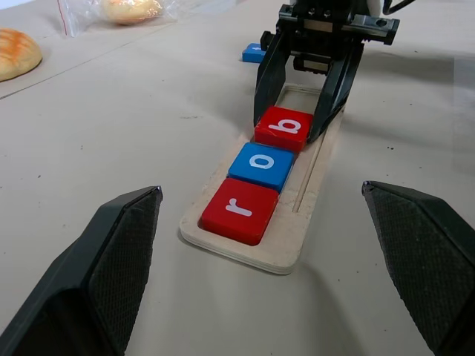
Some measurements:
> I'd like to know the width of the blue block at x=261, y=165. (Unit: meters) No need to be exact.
0.03m.
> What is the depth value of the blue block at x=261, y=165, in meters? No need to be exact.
0.15m.
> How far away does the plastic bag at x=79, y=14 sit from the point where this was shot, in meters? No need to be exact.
0.36m.
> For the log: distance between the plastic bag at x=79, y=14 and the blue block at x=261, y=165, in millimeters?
360mm.
